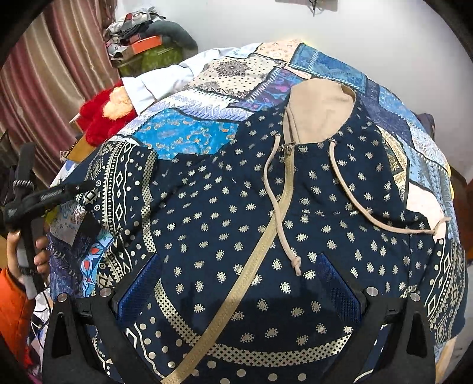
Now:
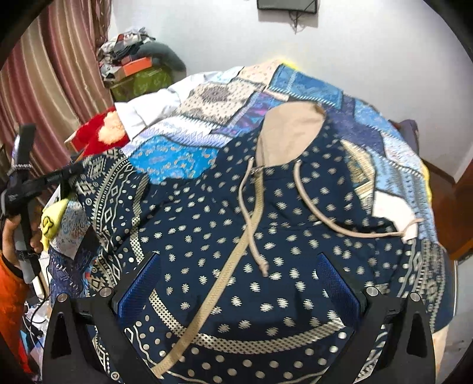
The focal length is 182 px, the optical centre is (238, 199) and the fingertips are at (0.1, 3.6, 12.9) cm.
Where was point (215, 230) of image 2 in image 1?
[236, 216]
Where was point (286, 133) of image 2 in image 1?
[316, 110]
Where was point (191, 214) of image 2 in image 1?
[207, 198]
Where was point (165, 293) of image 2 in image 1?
[174, 291]
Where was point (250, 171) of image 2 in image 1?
[278, 148]
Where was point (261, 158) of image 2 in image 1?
[290, 135]
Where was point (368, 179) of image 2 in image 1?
[402, 168]
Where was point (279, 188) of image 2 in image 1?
[313, 170]
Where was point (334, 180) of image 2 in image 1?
[372, 165]
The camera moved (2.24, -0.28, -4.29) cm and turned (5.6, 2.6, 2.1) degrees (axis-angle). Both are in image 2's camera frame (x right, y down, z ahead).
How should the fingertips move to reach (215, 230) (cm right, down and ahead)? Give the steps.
Match in image 1: (236, 216)
Lens distortion: small
Without the rotation = (236, 216) rotated by (-5.6, -2.6, -2.1) degrees = (229, 234)
Parallax in x = 229 - 215 = 14 px
Pixels from centre = 229 - 238 = -9 px
Depth = (focal length · move right - pixels from centre · move ahead) / parallax = (182 · 2.24 - (-9) · (-4.29)) / 14 = (407.68 - 38.61) / 14 = 369.07 / 14 = 26.4 cm
Right of the camera = (x - centre x) · depth / focal length = (215 - 238) · 26.4 / 182 = -3.3 cm
Down from the camera = (y - centre y) · depth / focal length = (230 - 199) · 26.4 / 182 = 4.5 cm
Offset = (right, down, depth) - fingertips = (-3.3, 4.5, 26.4) - (0.1, 3.6, 12.9) = (-3.4, 0.9, 13.5) cm
Between the fingers? no
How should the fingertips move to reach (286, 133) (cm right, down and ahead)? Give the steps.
Match in image 1: (316, 110)
Lens distortion: too large to triangulate
Depth ≈ 29.7 cm
Right of the camera ≈ 8.5 cm
Down from the camera ≈ -11.5 cm
Offset = (right, down, depth) - fingertips = (8.5, -11.5, 29.7) - (0.1, 3.6, 12.9) = (8.4, -15.1, 16.8) cm
Between the fingers? no
